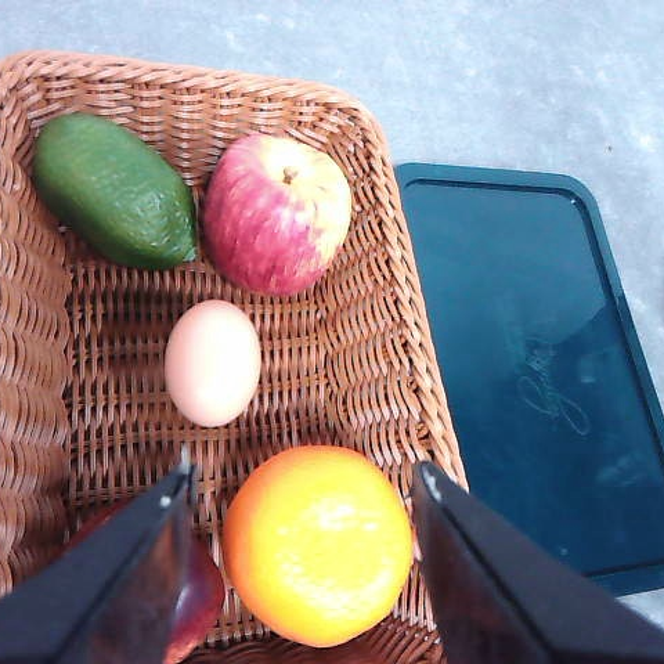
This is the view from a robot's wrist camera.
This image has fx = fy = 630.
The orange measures 75 millimeters across.
